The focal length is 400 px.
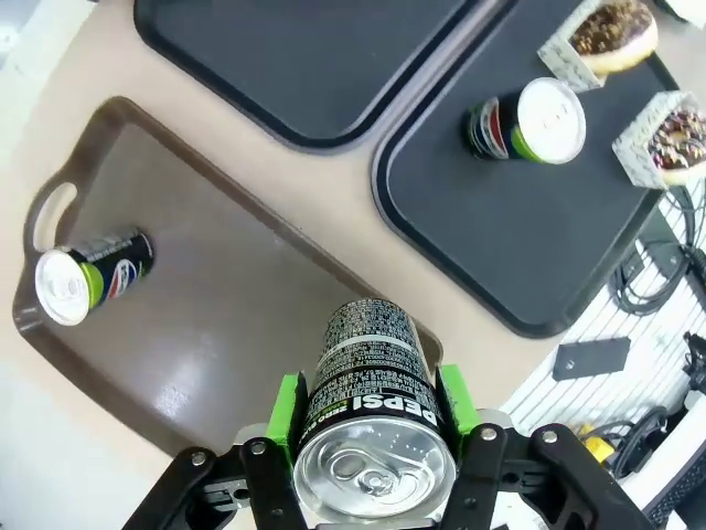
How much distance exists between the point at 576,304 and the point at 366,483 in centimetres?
36.0

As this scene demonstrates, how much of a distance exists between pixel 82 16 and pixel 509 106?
1.311 feet

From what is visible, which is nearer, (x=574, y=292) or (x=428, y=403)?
(x=428, y=403)

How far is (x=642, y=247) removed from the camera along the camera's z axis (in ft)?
1.718

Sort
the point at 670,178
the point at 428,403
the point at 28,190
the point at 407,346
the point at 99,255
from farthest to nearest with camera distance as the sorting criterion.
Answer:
the point at 28,190 > the point at 670,178 > the point at 99,255 > the point at 407,346 > the point at 428,403

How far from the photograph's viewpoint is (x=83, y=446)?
40.0 cm

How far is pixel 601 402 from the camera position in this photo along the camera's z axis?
601mm

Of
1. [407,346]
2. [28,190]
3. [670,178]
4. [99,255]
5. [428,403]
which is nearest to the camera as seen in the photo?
[428,403]

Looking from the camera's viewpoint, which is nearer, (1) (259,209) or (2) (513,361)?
(1) (259,209)

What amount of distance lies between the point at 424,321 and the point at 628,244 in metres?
0.242

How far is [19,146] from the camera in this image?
300 mm

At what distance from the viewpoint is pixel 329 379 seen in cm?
12.7

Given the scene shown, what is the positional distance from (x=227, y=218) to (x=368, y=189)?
125mm

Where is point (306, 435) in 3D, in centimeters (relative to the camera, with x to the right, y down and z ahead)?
(-1.3, 4.6, 10.5)

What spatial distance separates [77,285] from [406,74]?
30.3 cm

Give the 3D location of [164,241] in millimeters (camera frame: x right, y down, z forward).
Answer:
(-171, -27, 336)

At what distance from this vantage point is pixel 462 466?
86mm

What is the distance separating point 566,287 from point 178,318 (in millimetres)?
389

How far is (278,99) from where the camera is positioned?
0.311m

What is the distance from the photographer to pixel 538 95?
0.694 ft

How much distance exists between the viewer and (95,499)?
43.3 cm

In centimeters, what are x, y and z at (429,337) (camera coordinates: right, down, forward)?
(7.0, 6.1, 35.7)

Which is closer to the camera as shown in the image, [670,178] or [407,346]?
[407,346]
